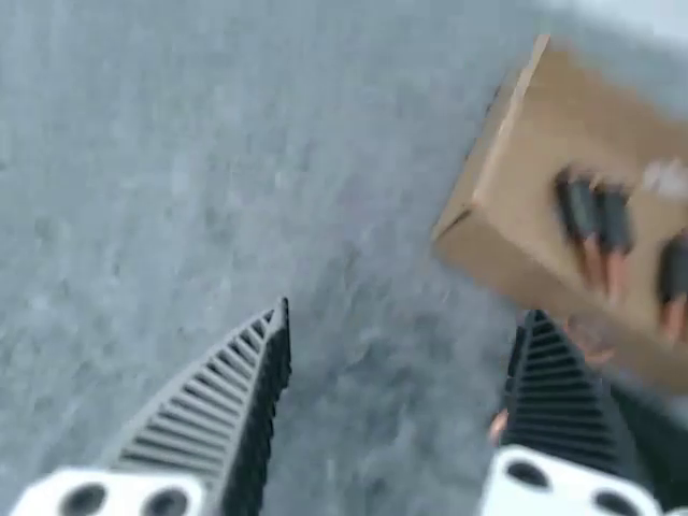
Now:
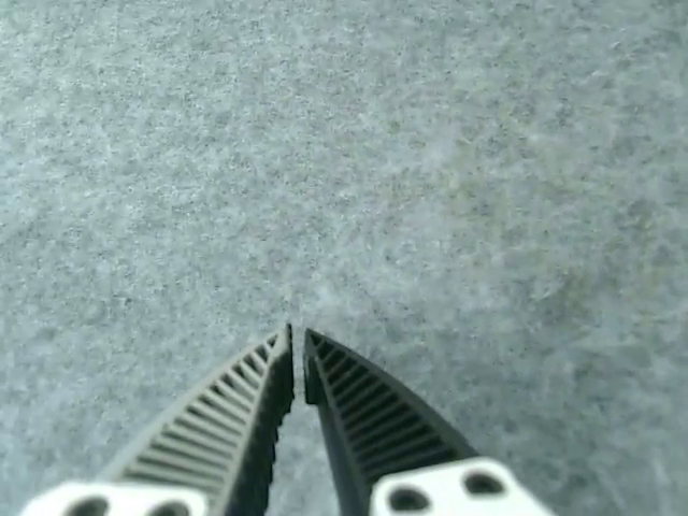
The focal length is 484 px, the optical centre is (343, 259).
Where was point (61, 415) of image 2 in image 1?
out of view
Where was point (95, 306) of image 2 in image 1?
out of view
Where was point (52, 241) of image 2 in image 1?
out of view
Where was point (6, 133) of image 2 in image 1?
out of view
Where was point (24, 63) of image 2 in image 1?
out of view
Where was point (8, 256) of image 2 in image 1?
out of view
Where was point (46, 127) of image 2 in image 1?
out of view
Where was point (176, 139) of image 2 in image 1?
out of view
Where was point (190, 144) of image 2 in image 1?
out of view
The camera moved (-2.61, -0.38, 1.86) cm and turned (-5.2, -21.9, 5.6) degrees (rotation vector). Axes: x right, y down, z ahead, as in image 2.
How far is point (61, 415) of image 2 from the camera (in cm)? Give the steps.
In image 1: out of view, so can't triangulate
Depth by eye ~ 18.4 cm
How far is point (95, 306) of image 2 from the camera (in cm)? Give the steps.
In image 1: out of view, so can't triangulate
Depth by eye ~ 19.8 cm
